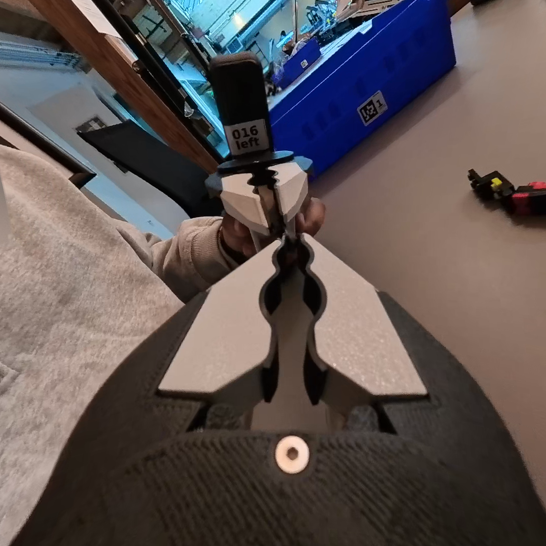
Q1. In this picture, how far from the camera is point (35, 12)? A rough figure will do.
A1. 146 inches

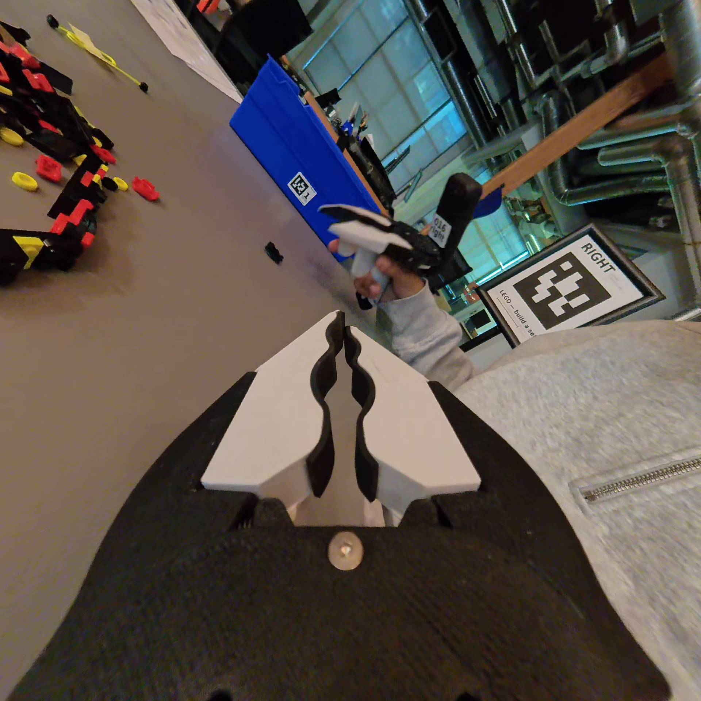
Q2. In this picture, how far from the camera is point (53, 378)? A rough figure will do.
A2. 4 inches

